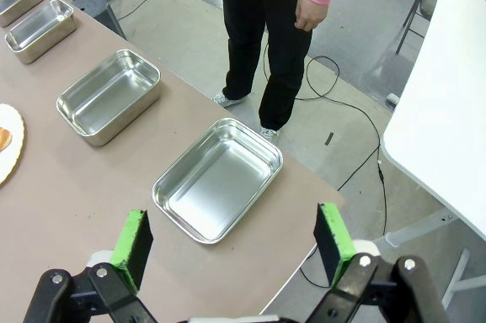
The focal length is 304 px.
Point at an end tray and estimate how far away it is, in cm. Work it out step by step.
Position in the image: (218, 179)
Edge pixels: (177, 224), (258, 134)
Span in pixels = √((258 − 177)² + (224 − 134)²) = 121 px
True span ≈ 18.8 cm
Depth = focal length × true span / span in pixels = 304 × 18.8 / 121 = 47.2 cm
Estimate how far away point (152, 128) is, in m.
0.540
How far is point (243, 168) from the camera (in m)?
0.499
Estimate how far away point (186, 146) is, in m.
0.519
